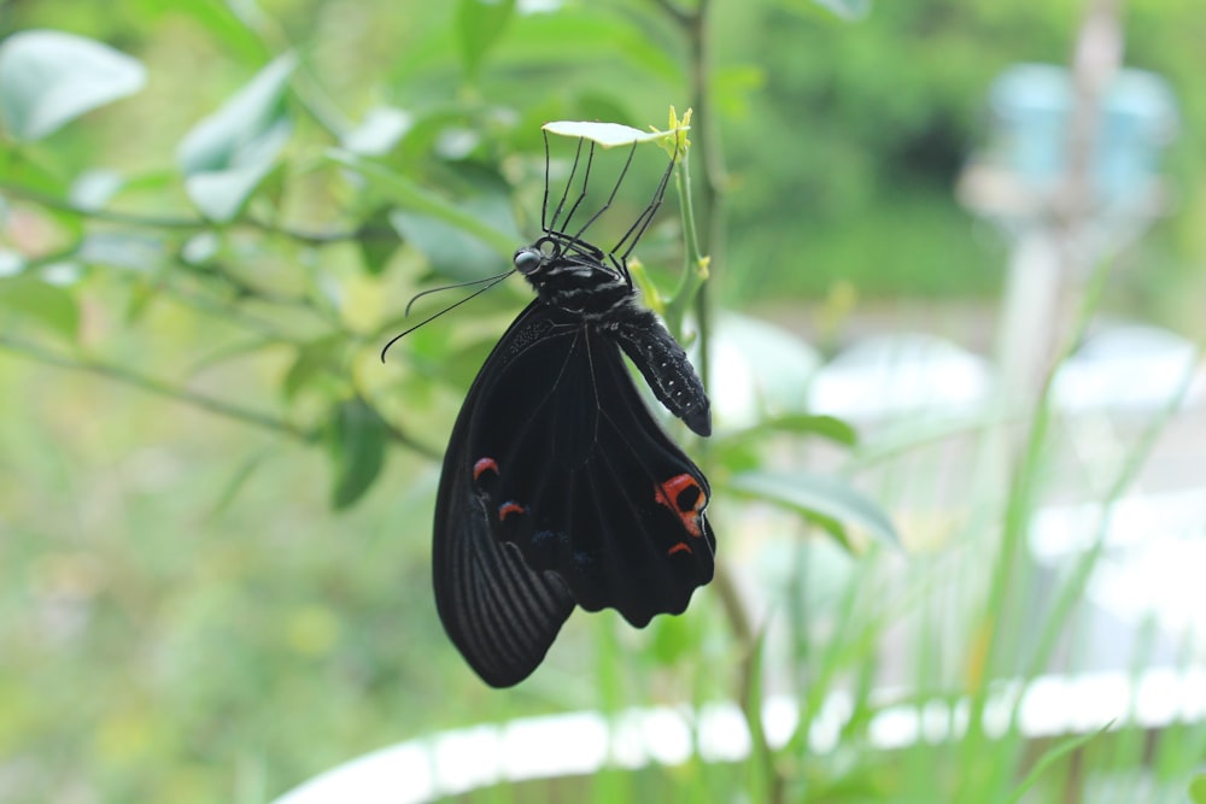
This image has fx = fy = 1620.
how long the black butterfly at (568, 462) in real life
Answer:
Around 7.5 cm.
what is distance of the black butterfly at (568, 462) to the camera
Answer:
Around 23.3 cm.
